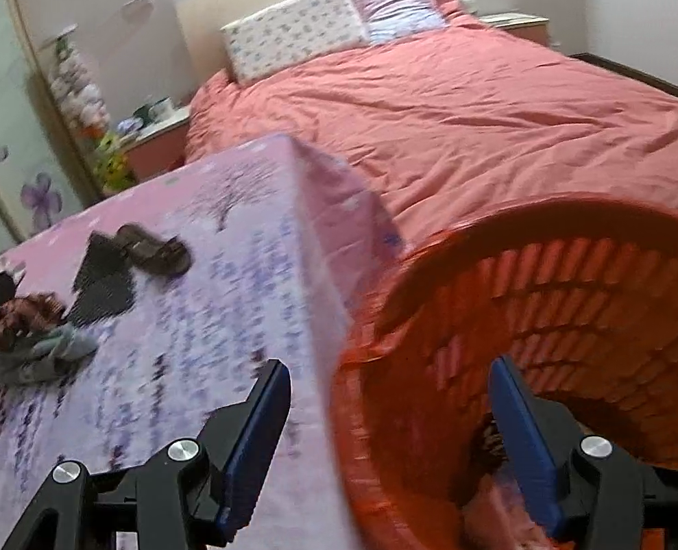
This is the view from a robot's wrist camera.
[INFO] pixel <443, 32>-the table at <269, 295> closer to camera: the table at <269, 295>
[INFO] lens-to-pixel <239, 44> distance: 179.5 cm
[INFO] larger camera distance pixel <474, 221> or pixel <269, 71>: pixel <269, 71>
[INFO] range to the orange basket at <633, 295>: 26.4 cm
